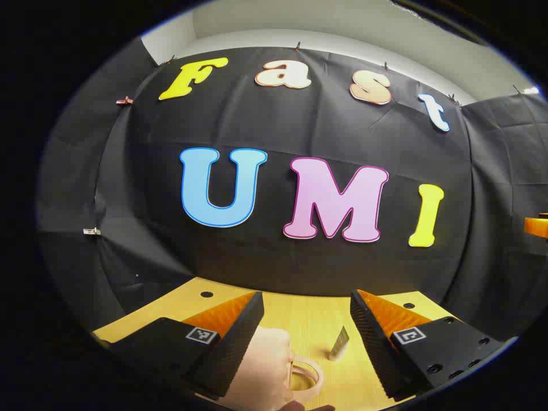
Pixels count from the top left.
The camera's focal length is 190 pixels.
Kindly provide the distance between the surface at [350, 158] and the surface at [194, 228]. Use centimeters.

63.5 cm

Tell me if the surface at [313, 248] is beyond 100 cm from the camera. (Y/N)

N

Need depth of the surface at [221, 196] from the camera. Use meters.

0.619 m

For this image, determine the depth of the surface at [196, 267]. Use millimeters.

679 mm

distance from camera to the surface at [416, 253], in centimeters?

53.0 cm

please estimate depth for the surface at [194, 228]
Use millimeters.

656 mm

